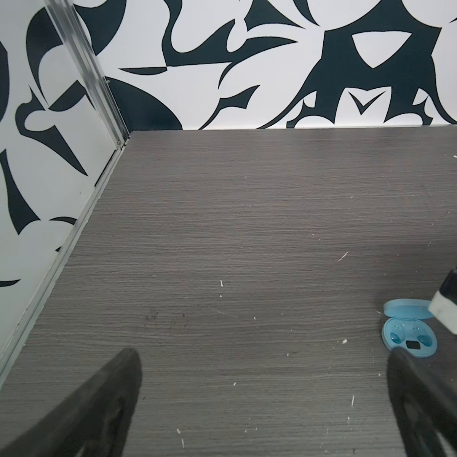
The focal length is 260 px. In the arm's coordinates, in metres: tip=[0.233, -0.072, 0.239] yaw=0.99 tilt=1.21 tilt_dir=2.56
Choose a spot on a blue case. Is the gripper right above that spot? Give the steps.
Blue case: pixel (404, 332)
Spot straight below the gripper: (260, 430)
Gap right in the image ≈ 0.173 m
Gap up in the image ≈ 0.085 m
Image right, in the arm's axes = (cos(yaw), sin(yaw)) = (cos(0.99), sin(0.99)) = (0.549, 0.836)
Image up, in the arm's axes = (-sin(yaw), cos(yaw)) = (-0.836, 0.549)
Move = gap right × image right + gap up × image up = 0.173 × (0.549, 0.836) + 0.085 × (-0.836, 0.549) = (0.024, 0.191) m
Target = tip + move = (0.233, -0.072) + (0.024, 0.191) = (0.257, 0.119) m
Distance to move = √(0.024² + 0.191²) = 0.193 m
Lined up (within 0.02 m)? 0.193 ≥ 0.02, so no
